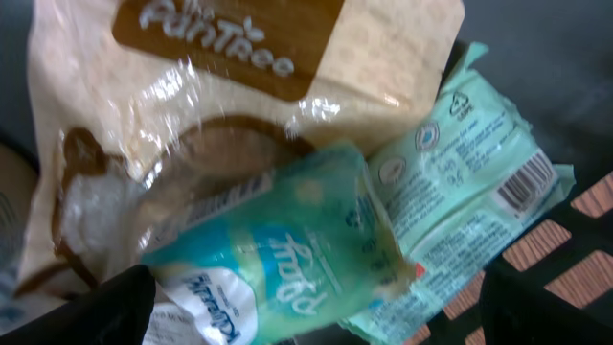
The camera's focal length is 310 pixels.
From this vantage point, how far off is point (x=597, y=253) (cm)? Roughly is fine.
About 12 cm from the camera.
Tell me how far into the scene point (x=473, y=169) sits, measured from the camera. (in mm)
I'd estimate 124 mm.
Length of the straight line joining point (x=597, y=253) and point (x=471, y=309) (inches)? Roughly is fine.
Around 2 in, point to point.
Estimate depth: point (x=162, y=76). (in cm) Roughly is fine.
Roughly 11 cm from the viewpoint.
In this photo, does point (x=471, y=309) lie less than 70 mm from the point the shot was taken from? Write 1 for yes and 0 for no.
0
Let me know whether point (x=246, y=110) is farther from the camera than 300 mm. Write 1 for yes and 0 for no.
0
